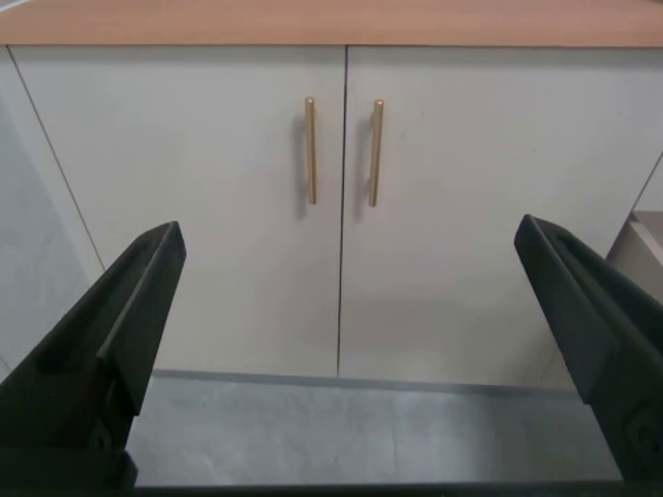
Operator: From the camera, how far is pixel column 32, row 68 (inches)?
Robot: 21.0 in
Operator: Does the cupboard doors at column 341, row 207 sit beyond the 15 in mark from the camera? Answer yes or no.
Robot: yes
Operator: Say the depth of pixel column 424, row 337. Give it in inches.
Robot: 33.8 in
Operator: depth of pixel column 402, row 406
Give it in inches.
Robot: 40.8 in
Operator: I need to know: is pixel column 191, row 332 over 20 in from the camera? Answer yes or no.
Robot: yes
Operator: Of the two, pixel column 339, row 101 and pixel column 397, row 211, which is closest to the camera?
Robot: pixel column 339, row 101
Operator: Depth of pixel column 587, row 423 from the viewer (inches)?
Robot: 39.1 in
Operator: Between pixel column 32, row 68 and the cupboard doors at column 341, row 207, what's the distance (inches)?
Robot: 17.0 in
